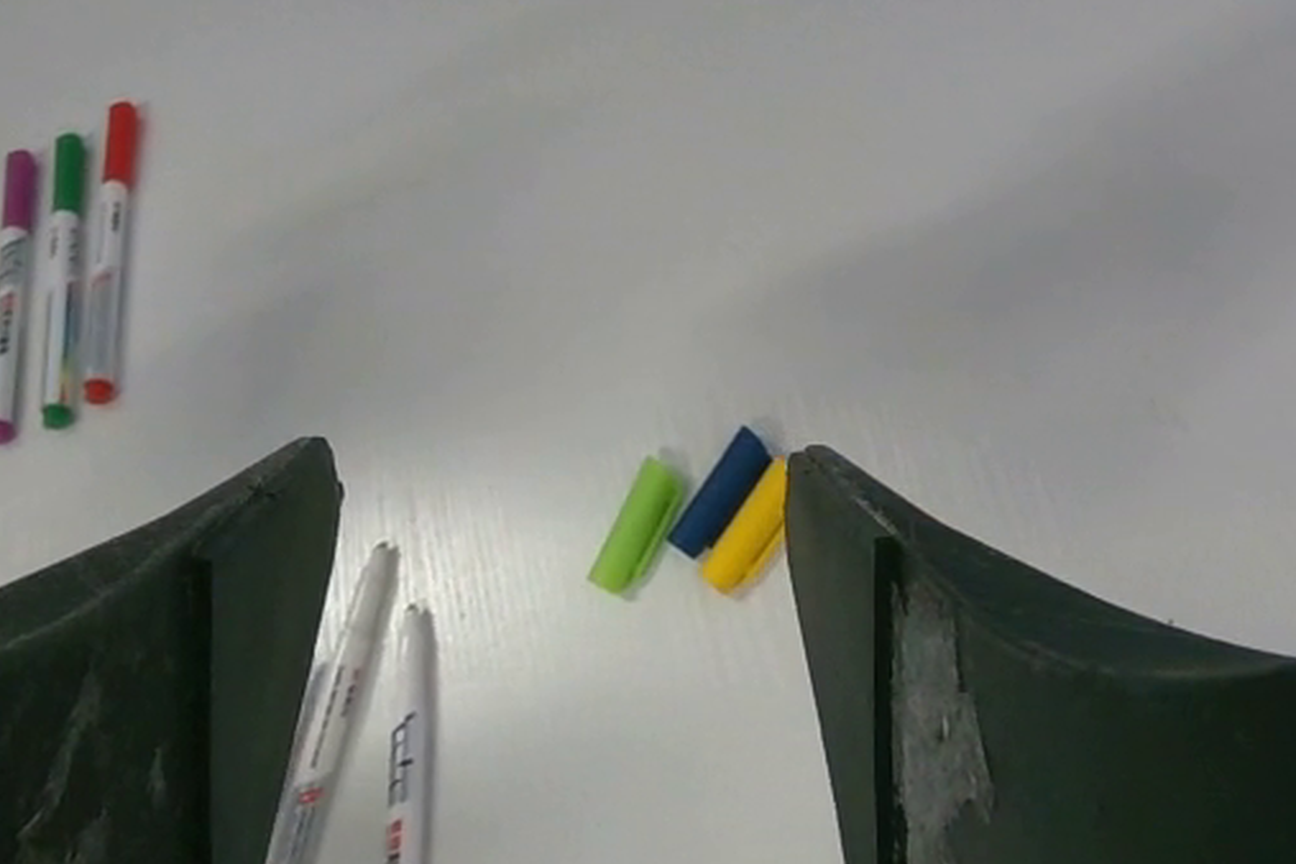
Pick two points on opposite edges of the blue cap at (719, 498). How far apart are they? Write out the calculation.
Actual size ~ 3.9 cm
Opposite edges: (684, 550), (759, 440)
Apparent size = sqrt((759 - 684)**2 + (550 - 440)**2) = 133 px
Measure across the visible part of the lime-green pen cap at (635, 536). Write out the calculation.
Actual size ~ 4.0 cm
Opposite edges: (609, 588), (670, 467)
Apparent size = sqrt((670 - 609)**2 + (588 - 467)**2) = 136 px
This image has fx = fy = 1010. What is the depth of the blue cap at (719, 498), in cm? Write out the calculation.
Depth = focal length * actual size / apparent size = 1010 * 3.9 / 133 = 29.6 cm
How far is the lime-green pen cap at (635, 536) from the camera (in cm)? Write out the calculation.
Depth = focal length * actual size / apparent size = 1010 * 4.0 / 136 = 29.7 cm
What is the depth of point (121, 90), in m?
0.461
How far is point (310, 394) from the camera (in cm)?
36.5
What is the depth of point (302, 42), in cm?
43.6
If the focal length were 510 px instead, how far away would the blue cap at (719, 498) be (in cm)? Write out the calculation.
Depth = focal length * actual size / apparent size = 510 * 3.9 / 133 = 15.0 cm
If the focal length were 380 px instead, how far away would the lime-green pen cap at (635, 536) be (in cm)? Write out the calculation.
Depth = focal length * actual size / apparent size = 380 * 4.0 / 136 = 11.2 cm
